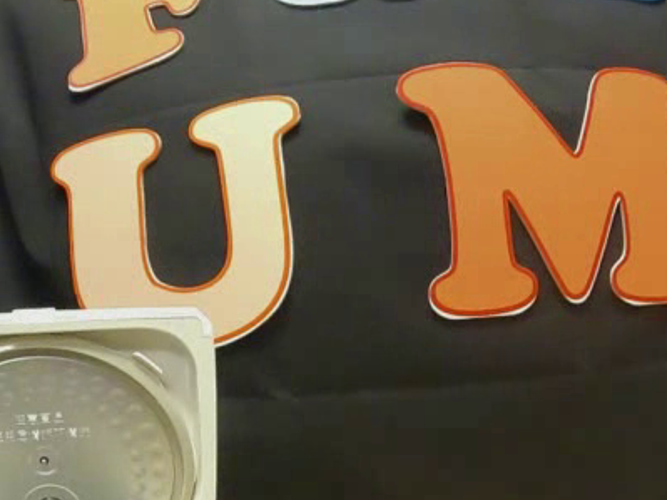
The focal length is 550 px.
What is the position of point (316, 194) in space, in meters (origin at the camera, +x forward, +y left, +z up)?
(0.588, 0.016, 0.069)

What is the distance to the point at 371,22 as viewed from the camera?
641 mm

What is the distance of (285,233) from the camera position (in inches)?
22.77

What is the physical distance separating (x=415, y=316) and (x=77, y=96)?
0.591m

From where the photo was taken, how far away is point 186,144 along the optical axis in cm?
63.4

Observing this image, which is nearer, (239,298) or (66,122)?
(239,298)

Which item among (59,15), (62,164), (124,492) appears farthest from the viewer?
(59,15)

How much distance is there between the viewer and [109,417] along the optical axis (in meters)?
0.298

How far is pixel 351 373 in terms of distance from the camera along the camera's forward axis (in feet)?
1.856

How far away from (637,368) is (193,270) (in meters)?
0.540

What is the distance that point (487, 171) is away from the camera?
1.867ft

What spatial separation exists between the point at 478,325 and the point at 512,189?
0.169 m

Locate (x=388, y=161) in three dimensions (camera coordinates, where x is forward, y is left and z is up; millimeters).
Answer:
(580, -63, 110)

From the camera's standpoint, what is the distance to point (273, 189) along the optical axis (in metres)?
0.592

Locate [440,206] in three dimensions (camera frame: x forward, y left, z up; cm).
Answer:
(56.9, -11.6, 5.5)

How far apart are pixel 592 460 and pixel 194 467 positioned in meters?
0.481

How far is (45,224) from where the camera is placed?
69.4cm

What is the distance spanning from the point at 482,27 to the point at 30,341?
64.5 cm

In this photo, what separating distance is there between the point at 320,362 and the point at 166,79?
464 mm

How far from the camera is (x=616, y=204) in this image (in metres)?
0.546

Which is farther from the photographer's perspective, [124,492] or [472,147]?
[472,147]

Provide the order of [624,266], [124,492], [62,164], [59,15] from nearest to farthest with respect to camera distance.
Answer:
1. [124,492]
2. [624,266]
3. [62,164]
4. [59,15]

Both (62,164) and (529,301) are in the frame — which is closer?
(529,301)
